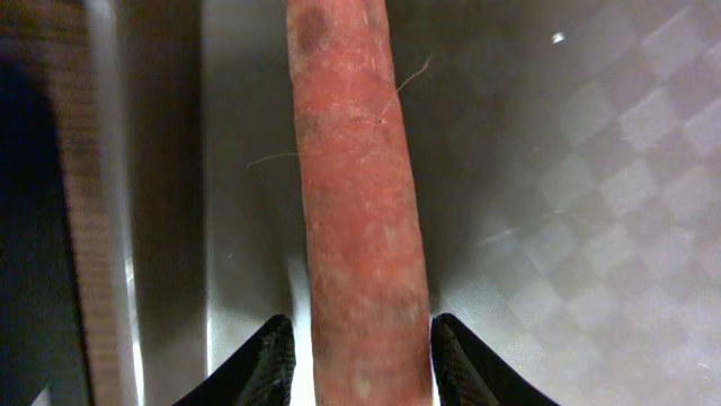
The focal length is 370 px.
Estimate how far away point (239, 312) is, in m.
0.099
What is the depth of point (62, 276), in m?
0.087
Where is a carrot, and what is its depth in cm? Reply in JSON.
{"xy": [368, 288], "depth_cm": 7.5}
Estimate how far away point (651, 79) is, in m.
0.089
